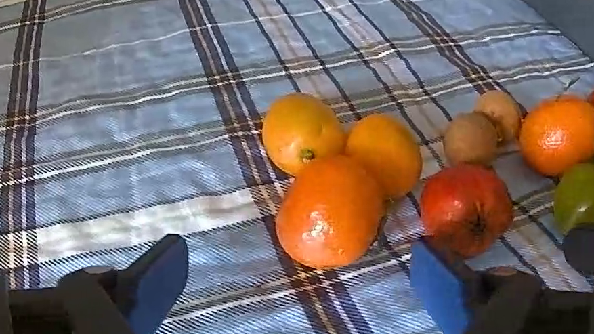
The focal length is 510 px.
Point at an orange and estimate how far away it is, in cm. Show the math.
Position in the image: (330, 214)
Endpoints: (308, 265), (354, 160)
Size in pixels = sqrt((354 - 308)^2 + (265 - 160)^2) = 115 px
Physical size: about 3.8 cm
Depth = focal length * physical size / size in pixels = 510 * 3.8 / 115 = 16.9 cm
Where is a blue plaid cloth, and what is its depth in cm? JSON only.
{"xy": [145, 27], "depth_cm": 28.0}
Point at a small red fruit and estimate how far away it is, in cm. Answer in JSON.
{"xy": [465, 204], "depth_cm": 16.2}
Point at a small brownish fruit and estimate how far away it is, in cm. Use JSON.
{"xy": [469, 134], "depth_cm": 20.0}
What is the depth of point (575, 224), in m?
0.170
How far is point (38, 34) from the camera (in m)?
0.275
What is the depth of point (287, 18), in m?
0.290
